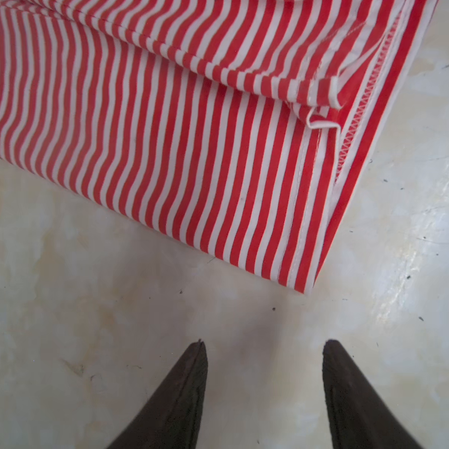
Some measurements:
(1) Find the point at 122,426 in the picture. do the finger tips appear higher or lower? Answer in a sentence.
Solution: In the picture, the finger tips appear higher than the point at 122,426.
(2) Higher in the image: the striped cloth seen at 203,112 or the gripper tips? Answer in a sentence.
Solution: In the image, the striped cloth seen at 203,112 appears higher than the gripper tips.
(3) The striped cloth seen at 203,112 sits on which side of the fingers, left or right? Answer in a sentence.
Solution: To bring the tool in line with the striped cloth seen at 203,112, nudge it left.
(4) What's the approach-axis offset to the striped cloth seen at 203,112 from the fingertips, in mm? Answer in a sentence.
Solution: The striped cloth seen at 203,112 lies ahead of the gripper tips, along the gripper axis, by 89 mm.
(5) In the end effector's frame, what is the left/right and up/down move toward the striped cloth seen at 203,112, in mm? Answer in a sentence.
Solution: The sideways and vertical offset from the gripper's axis to the striped cloth seen at 203,112 is 31 mm left and 74 mm up.
